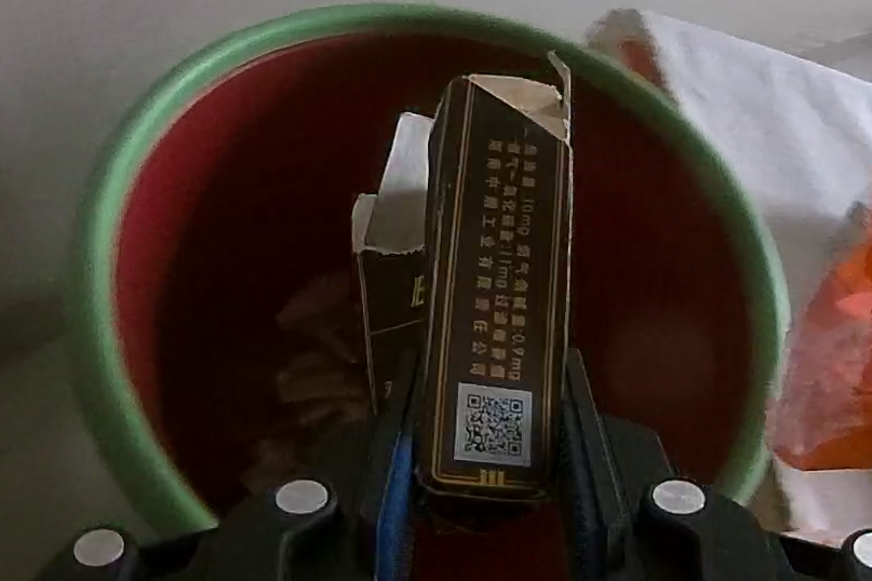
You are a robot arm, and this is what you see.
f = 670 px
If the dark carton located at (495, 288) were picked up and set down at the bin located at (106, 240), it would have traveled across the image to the left.
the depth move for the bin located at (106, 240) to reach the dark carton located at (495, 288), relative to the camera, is closer
